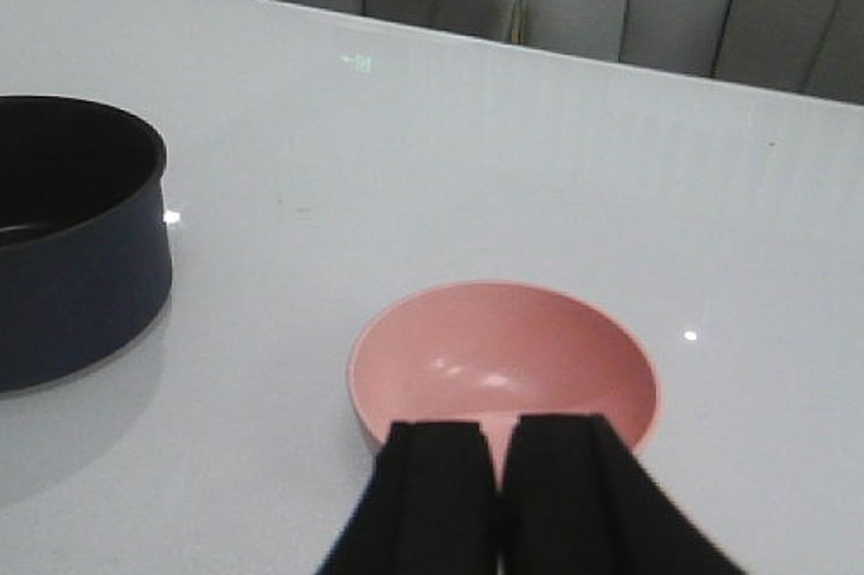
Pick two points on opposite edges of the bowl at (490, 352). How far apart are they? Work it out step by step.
Real size ≈ 13.4 cm
Opposite edges: (349, 377), (657, 377)
Size in pixels = 657 - 349 = 308 px
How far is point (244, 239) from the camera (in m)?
0.545
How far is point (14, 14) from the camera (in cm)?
85.3
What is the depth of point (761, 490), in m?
0.400
